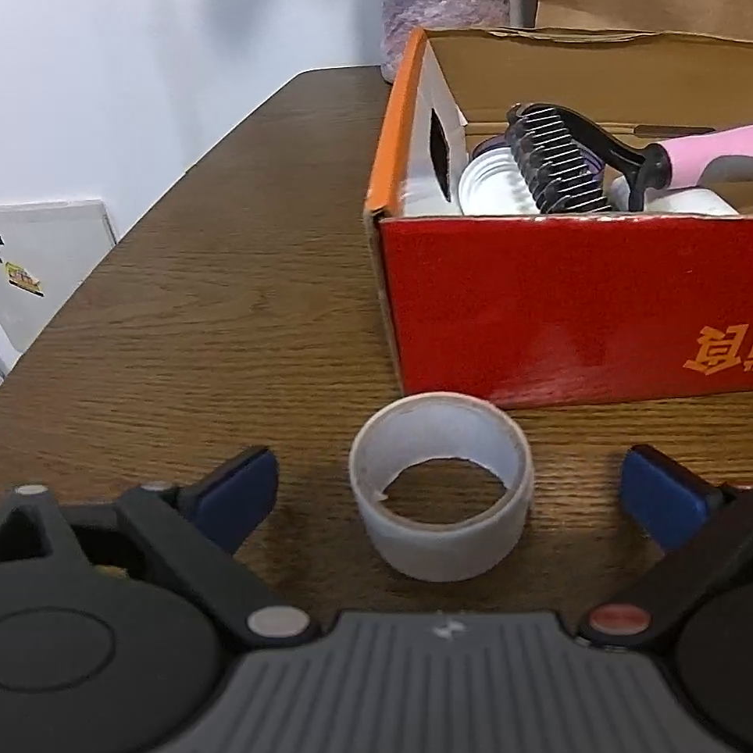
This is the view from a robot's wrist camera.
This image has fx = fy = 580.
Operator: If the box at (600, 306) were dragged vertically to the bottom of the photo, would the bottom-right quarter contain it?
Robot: yes
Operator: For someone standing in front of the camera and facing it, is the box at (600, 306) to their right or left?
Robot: left
